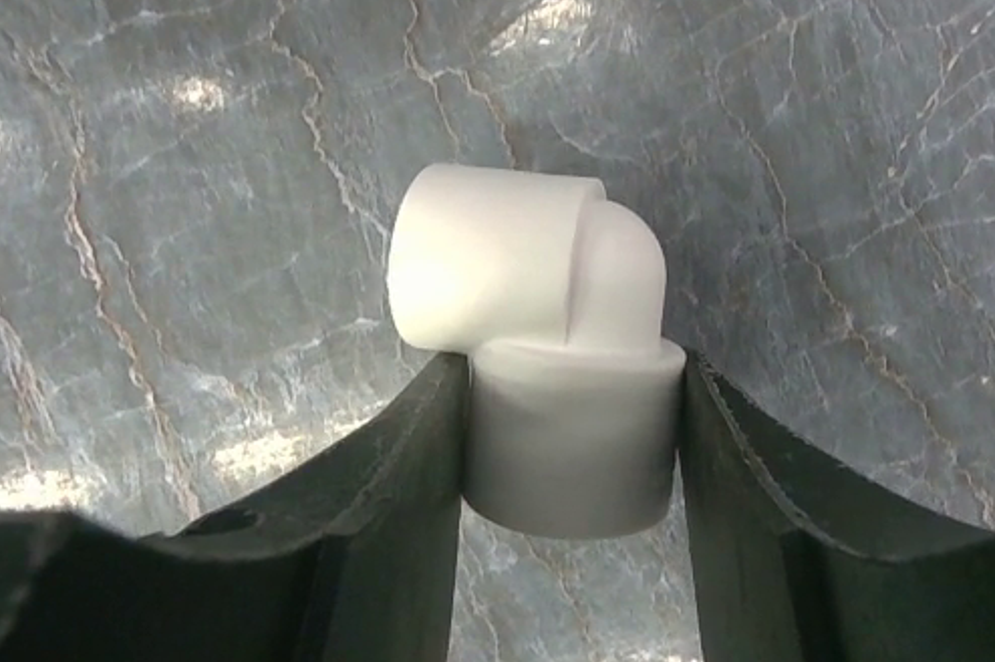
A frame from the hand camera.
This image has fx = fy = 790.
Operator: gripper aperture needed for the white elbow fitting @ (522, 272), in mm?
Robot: That'd be about 48 millimetres.
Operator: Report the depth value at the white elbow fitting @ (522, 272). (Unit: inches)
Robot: Its depth is about 5.0 inches.
